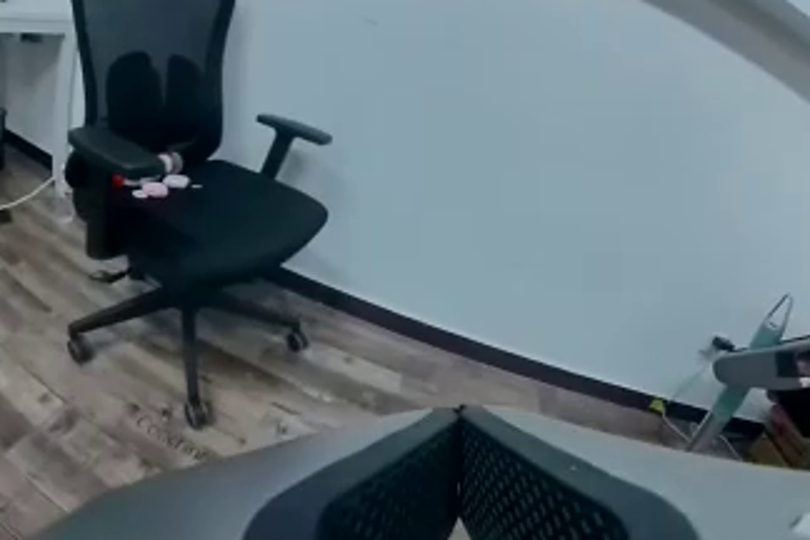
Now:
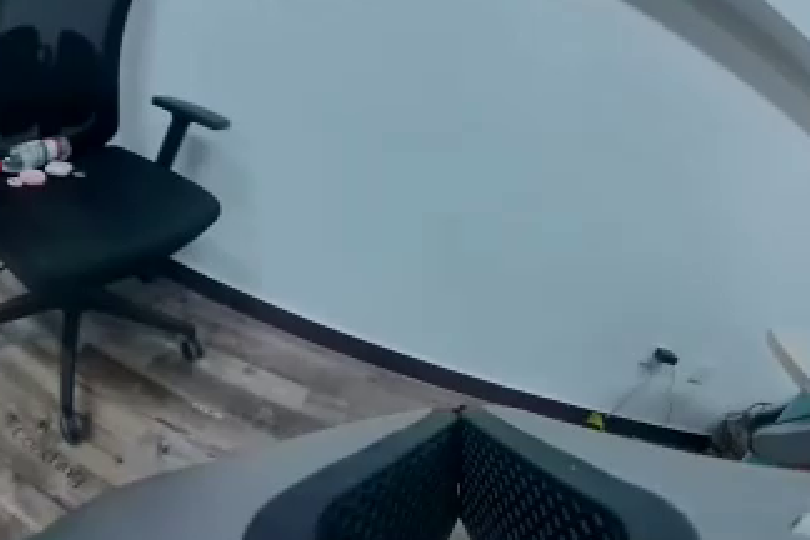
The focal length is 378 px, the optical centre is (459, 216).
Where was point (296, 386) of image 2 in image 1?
[390, 372]
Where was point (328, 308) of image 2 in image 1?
[415, 302]
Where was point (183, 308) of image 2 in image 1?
[282, 305]
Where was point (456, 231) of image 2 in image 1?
[534, 230]
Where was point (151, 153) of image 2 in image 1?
[255, 166]
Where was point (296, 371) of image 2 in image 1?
[389, 359]
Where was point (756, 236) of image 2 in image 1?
[805, 229]
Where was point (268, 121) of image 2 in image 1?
[361, 133]
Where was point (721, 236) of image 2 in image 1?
[773, 230]
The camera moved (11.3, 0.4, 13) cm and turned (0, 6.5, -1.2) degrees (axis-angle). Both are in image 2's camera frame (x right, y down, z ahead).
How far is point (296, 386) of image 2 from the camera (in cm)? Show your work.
In image 1: (390, 372)
Lens distortion: too large to triangulate
Depth ≈ 100.7 cm
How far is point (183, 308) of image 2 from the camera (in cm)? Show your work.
In image 1: (282, 305)
Lens distortion: too large to triangulate
Depth ≈ 105.0 cm
